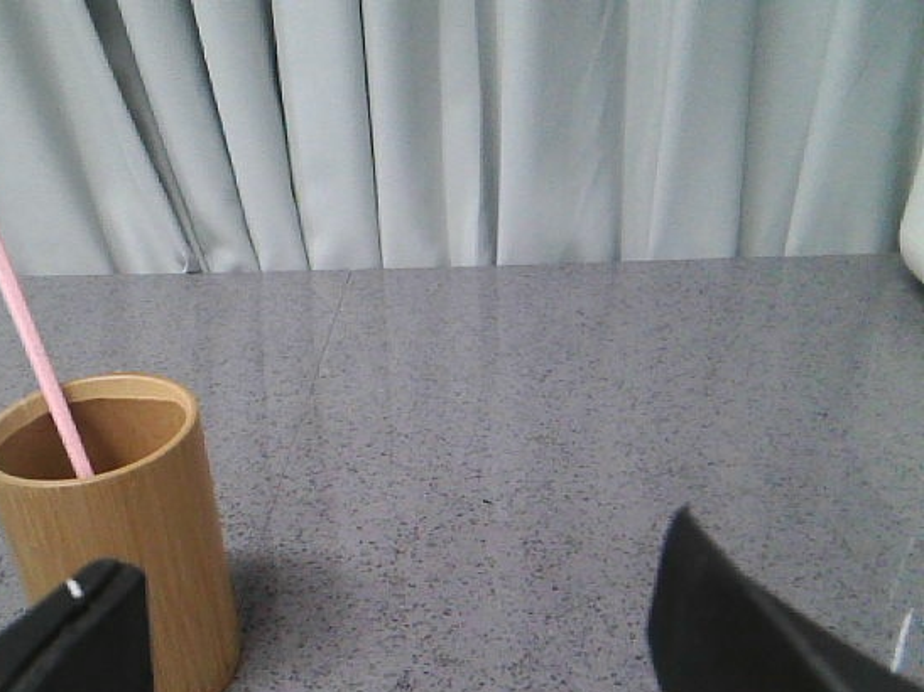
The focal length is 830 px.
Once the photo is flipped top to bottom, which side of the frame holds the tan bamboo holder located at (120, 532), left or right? left
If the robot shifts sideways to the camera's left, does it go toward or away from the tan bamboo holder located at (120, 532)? toward
